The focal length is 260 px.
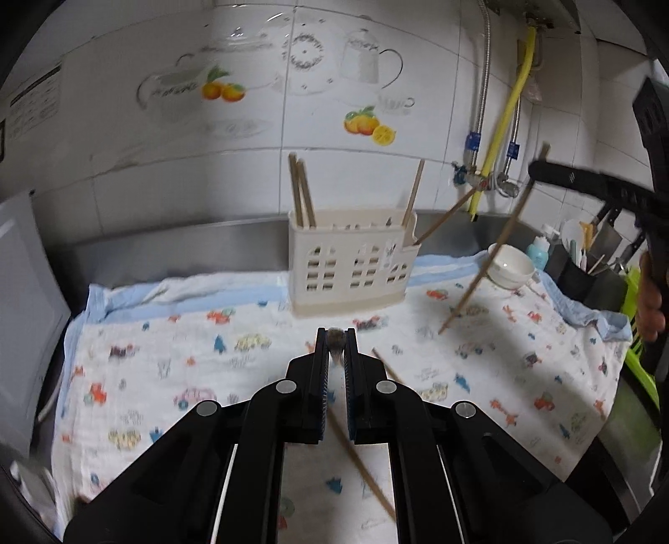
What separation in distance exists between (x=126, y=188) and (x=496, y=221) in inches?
32.96

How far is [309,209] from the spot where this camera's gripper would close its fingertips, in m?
0.184

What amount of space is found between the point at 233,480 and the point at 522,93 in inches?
32.65

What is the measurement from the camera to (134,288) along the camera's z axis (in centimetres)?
33.8

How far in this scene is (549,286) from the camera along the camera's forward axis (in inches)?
18.82

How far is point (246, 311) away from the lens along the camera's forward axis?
14.69 inches

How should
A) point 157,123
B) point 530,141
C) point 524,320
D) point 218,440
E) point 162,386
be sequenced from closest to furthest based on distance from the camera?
point 218,440 → point 162,386 → point 157,123 → point 524,320 → point 530,141

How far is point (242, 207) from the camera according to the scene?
39.3cm

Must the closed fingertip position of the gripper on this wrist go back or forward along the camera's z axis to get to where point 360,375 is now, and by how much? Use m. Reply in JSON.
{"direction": "back", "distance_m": 0.042}

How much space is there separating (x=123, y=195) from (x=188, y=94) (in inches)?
7.38

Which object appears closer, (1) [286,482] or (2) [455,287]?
(1) [286,482]

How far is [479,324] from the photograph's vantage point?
0.393 meters

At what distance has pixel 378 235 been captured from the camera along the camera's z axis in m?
0.331

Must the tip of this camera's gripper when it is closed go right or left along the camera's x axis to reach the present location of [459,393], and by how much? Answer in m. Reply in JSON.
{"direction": "right", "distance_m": 0.157}

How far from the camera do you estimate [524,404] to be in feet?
0.830

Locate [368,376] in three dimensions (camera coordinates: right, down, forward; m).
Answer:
(0.012, 0.039, 0.090)

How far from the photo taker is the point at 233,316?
359 mm

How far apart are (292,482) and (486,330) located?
37.4 cm

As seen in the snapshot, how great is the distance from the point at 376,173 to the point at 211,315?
14.56 inches

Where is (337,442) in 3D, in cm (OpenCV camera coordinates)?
(0.1, 17.6, 22.3)

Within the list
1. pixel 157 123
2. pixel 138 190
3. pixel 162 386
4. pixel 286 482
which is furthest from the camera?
pixel 138 190

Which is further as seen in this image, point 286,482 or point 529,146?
point 529,146

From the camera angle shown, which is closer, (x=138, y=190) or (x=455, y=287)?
(x=138, y=190)

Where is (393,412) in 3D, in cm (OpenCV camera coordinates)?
(1.7, 4.4, 7.0)

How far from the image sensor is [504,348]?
34.6cm

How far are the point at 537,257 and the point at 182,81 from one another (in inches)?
31.74

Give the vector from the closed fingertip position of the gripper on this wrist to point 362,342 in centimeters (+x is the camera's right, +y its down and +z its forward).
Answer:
(3.5, 6.4, 21.8)
